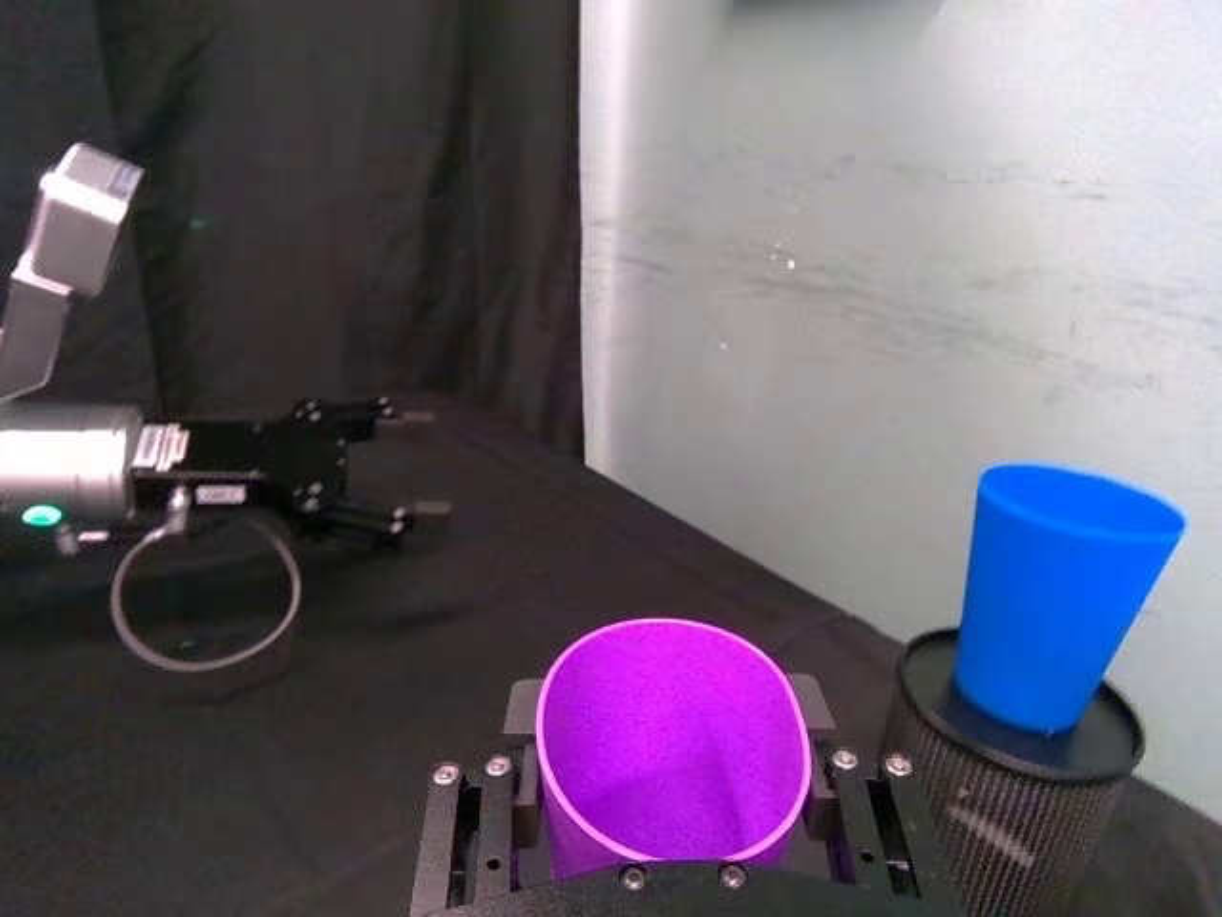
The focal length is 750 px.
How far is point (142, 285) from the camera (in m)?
0.772
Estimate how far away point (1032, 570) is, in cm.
24.1
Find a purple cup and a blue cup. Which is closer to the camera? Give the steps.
Purple cup: at (673, 740), depth ≈ 16.8 cm
Blue cup: at (1072, 545), depth ≈ 23.1 cm
Compare the depths: 16.8 < 23.1
Closer: purple cup
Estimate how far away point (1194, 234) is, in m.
0.559
